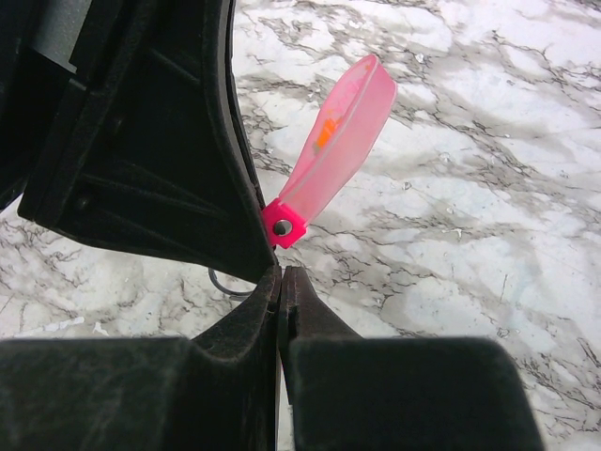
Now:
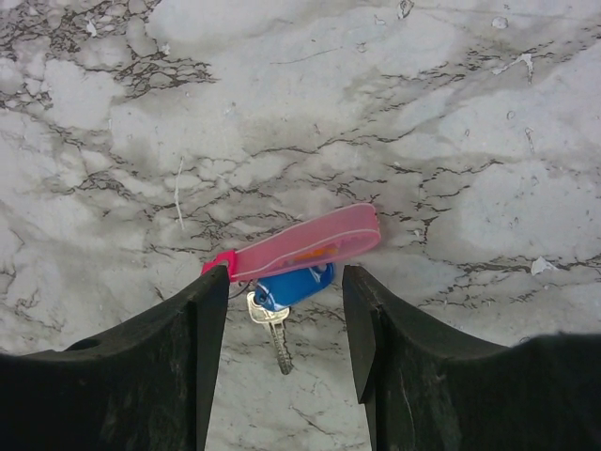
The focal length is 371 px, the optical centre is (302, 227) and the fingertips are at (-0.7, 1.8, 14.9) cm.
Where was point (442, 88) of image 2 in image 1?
[414, 228]
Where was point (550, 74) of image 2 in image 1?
[468, 242]
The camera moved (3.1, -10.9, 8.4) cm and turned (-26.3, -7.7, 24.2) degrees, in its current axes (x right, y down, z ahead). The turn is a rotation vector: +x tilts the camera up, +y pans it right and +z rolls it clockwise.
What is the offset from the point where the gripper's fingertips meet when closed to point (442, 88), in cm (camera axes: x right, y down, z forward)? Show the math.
Match in image 1: (414, 228)
Lens distortion: small
Without the rotation = (414, 228) rotated by (26.3, 7.7, -24.2) degrees = (440, -27)
Parallax in y = -27 - 88 = -115 px
Pixels from centre = -27 - 227 = -254 px
Depth = (focal length × move down - pixels from centre × move ahead) / parallax = (371 × (-10.9) - (-254) × 8.4) / (-115) = (-4043.9 - (-2133.6)) / (-115) = -1910.3 / (-115) = 16.6 cm
Right of the camera = (x - centre x) × depth / focal length = (442 - 302) × 16.6 / 371 = 6.3 cm
Down from the camera = (y - centre y) × depth / focal length = (88 - 227) × 16.6 / 371 = -6.2 cm
From the fingertips = (right, down, depth) - fingertips = (6.3, -6.2, 16.6) - (-0.7, 1.8, 14.9) = (7.0, -8.0, 1.7) cm
Would closing now pinch that exact spot? no
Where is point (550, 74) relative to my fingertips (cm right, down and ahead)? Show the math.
Match in image 1: (468, 242)
Lens distortion: small
Without the rotation = (468, 242) rotated by (26.3, 7.7, -24.2) degrees = (510, -42)
Parallax in y = -42 - 74 = -116 px
Pixels from centre = -42 - 227 = -269 px
Depth = (focal length × move down - pixels from centre × move ahead) / parallax = (371 × (-10.9) - (-269) × 8.4) / (-116) = (-4043.9 - (-2259.6)) / (-116) = -1784.3 / (-116) = 15.4 cm
Right of the camera ≈ 10.5 cm
Down from the camera ≈ -6.4 cm
From the fingertips = (right, down, depth) - fingertips = (10.5, -6.4, 15.4) - (-0.7, 1.8, 14.9) = (11.2, -8.2, 0.5) cm
Would closing now pinch that exact spot? no
